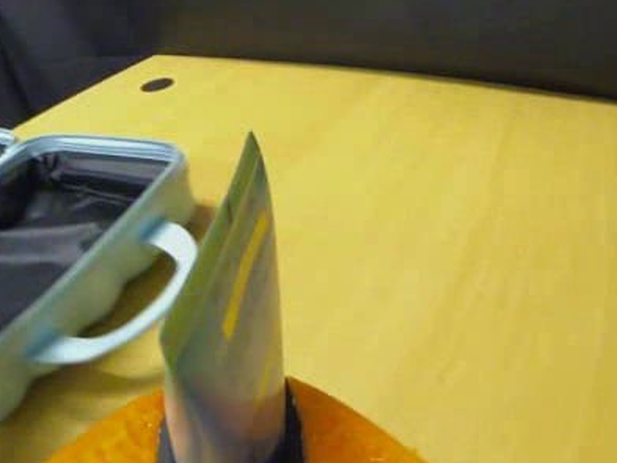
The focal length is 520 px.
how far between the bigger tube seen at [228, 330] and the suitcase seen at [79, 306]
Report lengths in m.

They're about 0.286 m apart.

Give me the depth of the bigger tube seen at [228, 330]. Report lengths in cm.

Somewhere near 9.4 cm.

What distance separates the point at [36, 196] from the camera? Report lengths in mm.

Roughly 505 mm from the viewpoint.

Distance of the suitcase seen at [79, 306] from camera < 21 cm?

no

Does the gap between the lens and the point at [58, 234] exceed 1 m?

no

